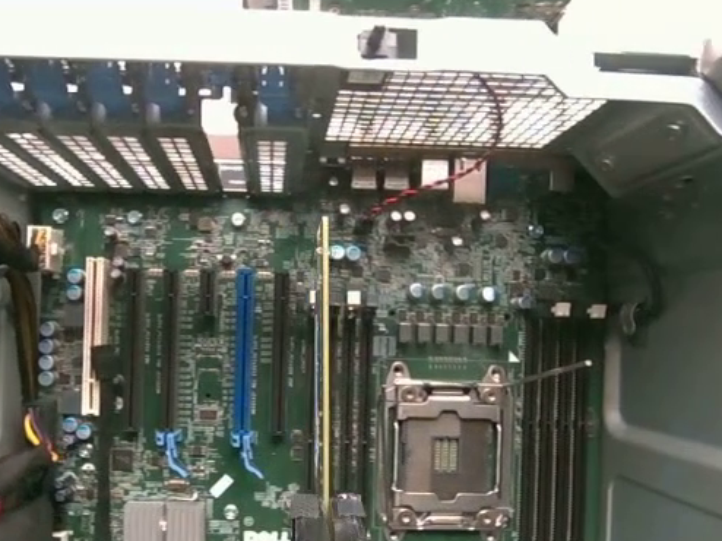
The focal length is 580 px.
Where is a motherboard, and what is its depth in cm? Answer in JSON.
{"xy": [198, 326], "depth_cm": 32.6}
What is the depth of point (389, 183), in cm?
31.3
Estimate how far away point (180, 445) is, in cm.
32.5
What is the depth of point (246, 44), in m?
0.177
